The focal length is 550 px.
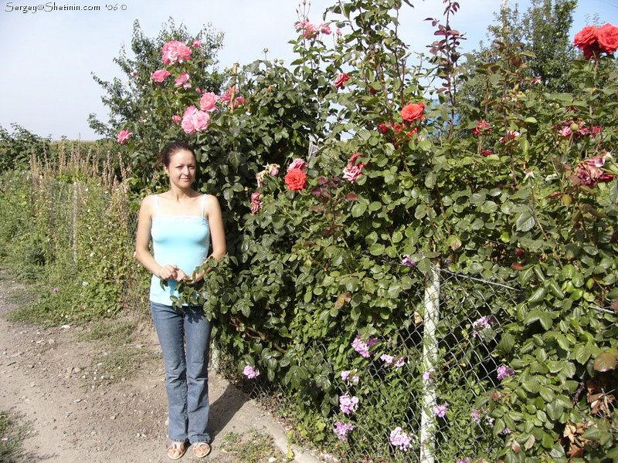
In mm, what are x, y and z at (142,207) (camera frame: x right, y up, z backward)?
(-973, 142, -3195)

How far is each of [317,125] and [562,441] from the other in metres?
2.44

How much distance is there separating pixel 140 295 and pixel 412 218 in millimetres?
3843

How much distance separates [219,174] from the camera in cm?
350

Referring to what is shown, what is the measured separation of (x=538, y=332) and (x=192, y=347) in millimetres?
1982

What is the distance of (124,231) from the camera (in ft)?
19.9

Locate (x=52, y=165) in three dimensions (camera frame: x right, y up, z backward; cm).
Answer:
(-517, 133, -1105)

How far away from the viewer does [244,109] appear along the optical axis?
3537mm

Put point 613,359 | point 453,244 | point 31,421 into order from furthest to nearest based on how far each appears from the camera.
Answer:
point 31,421 > point 453,244 > point 613,359

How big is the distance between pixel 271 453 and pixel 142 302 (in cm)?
279

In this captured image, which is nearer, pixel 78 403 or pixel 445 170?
pixel 445 170

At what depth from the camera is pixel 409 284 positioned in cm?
249

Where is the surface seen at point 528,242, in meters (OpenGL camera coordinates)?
(0.79, -0.04, -1.97)

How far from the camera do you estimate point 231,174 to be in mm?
3510

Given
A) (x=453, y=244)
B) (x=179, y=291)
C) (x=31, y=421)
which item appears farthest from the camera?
(x=31, y=421)

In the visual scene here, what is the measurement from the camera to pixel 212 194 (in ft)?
11.6

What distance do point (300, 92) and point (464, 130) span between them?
1251 millimetres

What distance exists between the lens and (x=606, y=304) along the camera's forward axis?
189 cm

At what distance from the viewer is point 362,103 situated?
8.30ft

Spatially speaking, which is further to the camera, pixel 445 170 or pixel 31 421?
pixel 31 421

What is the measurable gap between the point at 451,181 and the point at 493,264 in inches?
16.5

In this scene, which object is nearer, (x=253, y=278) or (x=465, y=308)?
(x=465, y=308)

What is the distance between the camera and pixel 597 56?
2.03m
